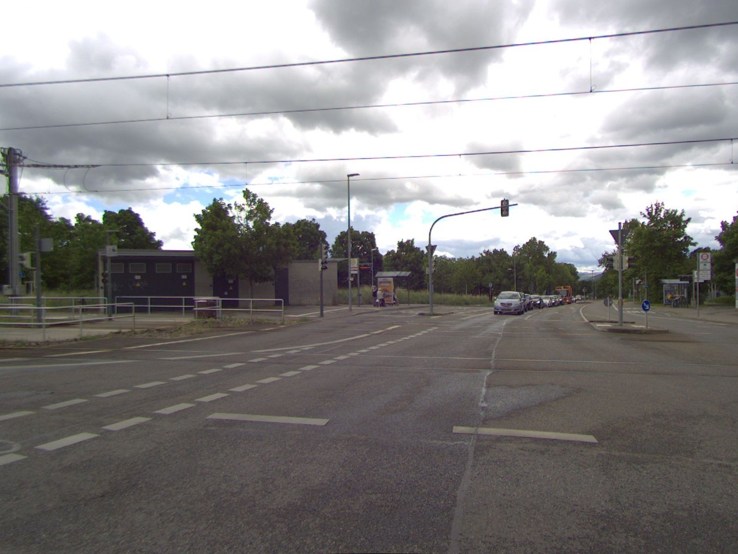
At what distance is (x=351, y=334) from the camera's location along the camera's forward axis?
1493 cm

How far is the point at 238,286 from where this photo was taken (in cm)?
3285

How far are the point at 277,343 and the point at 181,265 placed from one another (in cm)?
2126

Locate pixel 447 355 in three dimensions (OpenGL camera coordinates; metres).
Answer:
(1.76, -1.69, -10.14)

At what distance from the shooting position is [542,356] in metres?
10.1

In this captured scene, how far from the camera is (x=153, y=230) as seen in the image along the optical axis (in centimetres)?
4706

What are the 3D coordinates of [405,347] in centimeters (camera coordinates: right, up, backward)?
(94, -174, -1167)

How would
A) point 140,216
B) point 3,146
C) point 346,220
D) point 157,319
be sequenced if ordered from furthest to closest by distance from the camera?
point 346,220 → point 140,216 → point 3,146 → point 157,319

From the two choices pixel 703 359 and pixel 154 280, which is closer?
pixel 703 359

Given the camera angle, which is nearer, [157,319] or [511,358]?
[511,358]

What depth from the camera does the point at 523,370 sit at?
8.42 m

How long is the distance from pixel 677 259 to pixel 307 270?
139 ft

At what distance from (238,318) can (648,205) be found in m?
50.3

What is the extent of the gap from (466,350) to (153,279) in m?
25.1

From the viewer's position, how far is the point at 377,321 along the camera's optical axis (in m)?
19.1

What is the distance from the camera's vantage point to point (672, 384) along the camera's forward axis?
23.3 ft

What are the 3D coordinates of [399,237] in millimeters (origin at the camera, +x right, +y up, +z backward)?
(4645, 5732, -69042)

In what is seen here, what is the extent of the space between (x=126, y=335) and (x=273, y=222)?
15.7m

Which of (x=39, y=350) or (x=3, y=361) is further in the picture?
(x=39, y=350)

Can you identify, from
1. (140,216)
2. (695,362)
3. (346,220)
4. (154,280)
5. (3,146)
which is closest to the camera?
(695,362)

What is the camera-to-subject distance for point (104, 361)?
946 centimetres

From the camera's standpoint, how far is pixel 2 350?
11320 millimetres

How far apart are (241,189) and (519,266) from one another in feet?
182
